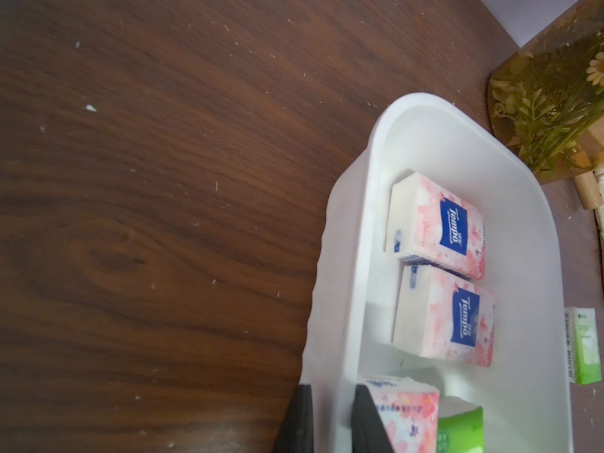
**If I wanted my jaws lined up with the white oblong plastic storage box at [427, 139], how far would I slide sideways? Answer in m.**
Right 0.054 m

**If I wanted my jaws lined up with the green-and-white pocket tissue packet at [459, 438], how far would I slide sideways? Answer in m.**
Right 0.072 m

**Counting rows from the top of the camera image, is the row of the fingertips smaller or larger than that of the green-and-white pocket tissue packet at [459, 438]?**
Smaller

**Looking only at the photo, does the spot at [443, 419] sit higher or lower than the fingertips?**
Lower

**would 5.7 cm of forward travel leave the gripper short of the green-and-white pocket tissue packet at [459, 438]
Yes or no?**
No

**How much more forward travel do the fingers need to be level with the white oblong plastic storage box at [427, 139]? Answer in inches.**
Approx. 4.0 in

